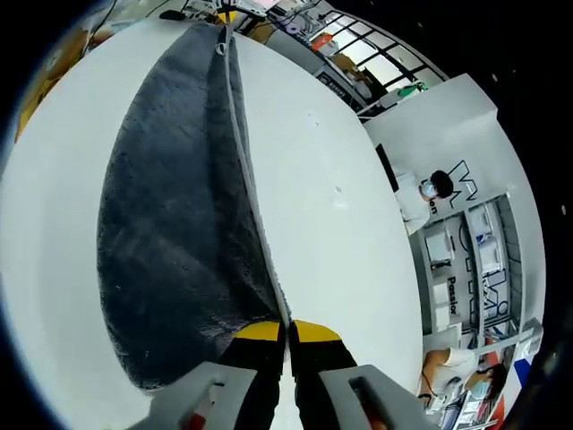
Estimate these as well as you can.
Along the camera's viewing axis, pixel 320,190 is thirteen inches out.
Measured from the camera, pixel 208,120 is eight inches away.
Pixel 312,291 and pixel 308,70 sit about ninety inches from each other.
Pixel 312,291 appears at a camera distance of ten inches.
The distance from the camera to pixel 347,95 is seventy-five inches.
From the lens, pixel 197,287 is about six inches away.
